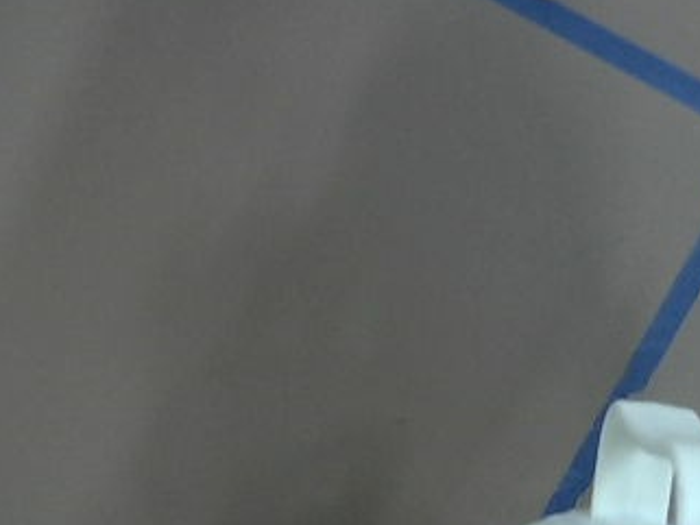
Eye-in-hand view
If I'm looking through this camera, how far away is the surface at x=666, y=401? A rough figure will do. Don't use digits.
thirty-four centimetres
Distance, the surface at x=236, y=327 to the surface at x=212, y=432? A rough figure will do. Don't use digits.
four centimetres
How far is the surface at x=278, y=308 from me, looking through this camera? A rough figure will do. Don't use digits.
thirty-five centimetres
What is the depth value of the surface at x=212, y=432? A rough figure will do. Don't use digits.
thirty-six centimetres
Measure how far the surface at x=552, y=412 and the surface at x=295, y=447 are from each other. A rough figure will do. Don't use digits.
nine centimetres
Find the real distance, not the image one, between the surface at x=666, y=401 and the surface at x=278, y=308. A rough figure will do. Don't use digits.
fourteen centimetres
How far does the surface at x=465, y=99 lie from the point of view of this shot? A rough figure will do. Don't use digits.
thirty-four centimetres
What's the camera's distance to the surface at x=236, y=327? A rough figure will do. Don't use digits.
thirty-six centimetres
